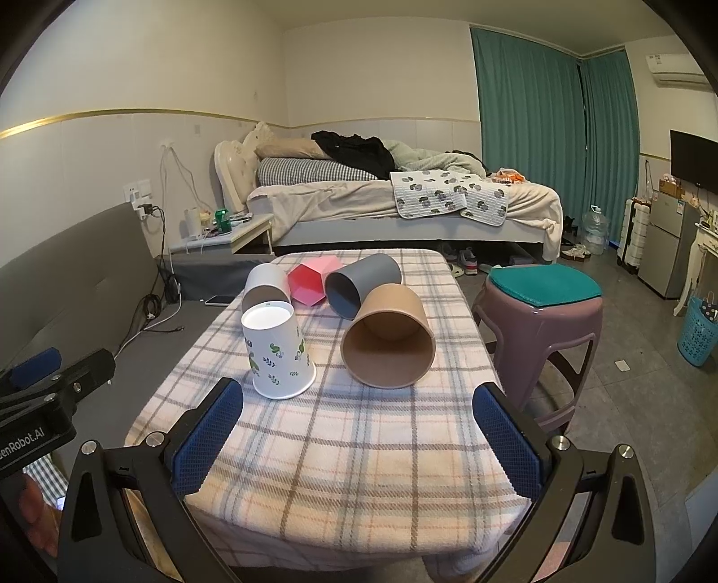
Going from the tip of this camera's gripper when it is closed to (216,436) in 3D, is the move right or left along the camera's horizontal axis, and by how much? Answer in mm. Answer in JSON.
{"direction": "left", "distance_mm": 51}

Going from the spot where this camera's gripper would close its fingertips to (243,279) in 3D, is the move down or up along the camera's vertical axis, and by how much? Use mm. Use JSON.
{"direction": "up", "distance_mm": 114}

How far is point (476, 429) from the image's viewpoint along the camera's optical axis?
211 mm

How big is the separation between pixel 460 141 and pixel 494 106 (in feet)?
2.148

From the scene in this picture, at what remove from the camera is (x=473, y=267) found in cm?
165.2

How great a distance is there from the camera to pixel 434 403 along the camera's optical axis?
0.246 meters

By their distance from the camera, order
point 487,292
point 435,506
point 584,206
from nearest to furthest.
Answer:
point 435,506
point 487,292
point 584,206

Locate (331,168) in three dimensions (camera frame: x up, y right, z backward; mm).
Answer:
(835, -168, -1589)

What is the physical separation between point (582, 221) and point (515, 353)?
8.570 feet

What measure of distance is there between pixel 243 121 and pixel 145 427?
2.174 metres

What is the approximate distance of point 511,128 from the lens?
91.50 inches

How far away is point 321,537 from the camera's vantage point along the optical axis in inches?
5.44

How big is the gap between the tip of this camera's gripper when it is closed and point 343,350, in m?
0.132

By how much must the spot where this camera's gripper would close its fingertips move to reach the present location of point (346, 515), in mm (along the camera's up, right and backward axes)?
(-116, -10, -25)

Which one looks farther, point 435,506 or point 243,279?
point 243,279

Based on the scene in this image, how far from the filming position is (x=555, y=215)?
133.1cm

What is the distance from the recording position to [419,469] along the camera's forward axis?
0.608 ft

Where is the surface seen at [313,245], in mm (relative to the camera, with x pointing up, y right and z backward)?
(342, -273, -1652)

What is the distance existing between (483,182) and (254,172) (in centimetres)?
147.9

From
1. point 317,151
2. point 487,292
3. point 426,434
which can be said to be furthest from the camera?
point 317,151

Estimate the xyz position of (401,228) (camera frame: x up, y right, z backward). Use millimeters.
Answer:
(408, 237, -1495)

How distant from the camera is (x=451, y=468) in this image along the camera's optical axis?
7.14 inches

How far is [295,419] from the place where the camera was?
0.240 metres

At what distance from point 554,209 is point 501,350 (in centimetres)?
136.6

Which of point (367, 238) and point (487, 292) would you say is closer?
point (487, 292)

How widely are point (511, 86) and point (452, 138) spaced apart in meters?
1.099

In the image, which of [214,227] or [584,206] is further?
[584,206]
